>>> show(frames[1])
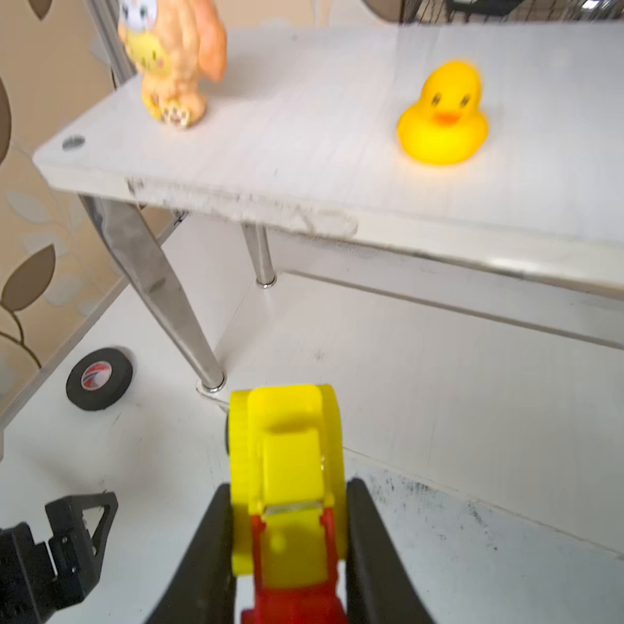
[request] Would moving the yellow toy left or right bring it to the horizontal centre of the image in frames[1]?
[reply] Left
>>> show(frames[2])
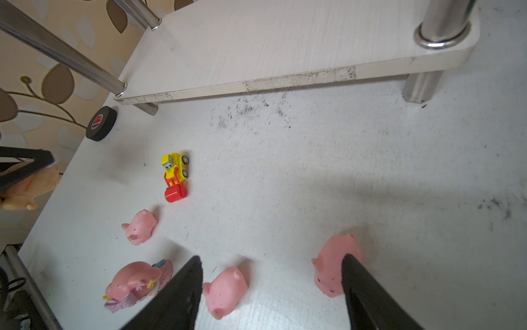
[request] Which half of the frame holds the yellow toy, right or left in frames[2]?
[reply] Left
